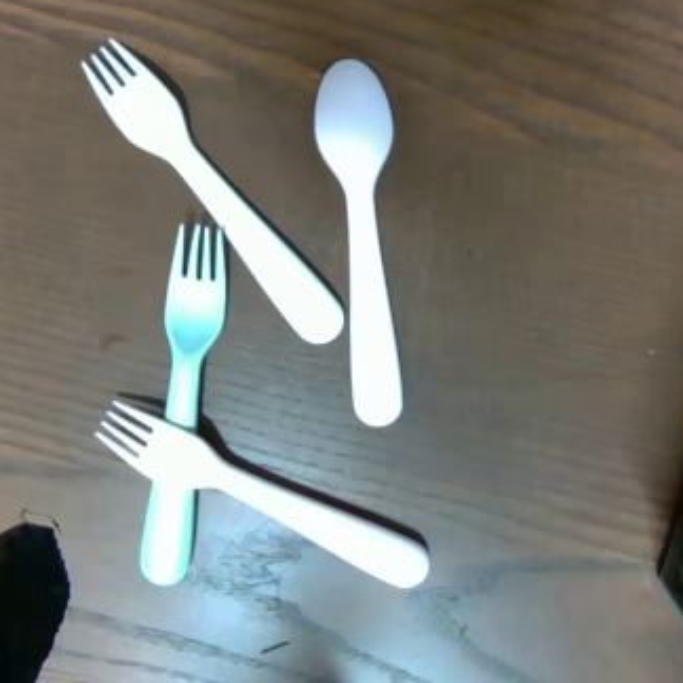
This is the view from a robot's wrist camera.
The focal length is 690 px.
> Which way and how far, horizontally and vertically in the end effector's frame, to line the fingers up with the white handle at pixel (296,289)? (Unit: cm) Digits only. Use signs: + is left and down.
[3.4, 4.8]
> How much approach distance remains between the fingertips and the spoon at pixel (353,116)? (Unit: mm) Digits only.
233
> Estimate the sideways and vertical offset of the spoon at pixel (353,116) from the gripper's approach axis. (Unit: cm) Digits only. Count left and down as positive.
[0.9, -2.1]
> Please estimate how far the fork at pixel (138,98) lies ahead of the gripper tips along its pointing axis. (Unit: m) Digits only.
0.232
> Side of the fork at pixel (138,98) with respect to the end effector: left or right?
left
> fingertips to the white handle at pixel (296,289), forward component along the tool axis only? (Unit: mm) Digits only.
206
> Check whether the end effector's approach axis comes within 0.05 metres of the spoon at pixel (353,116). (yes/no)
Yes
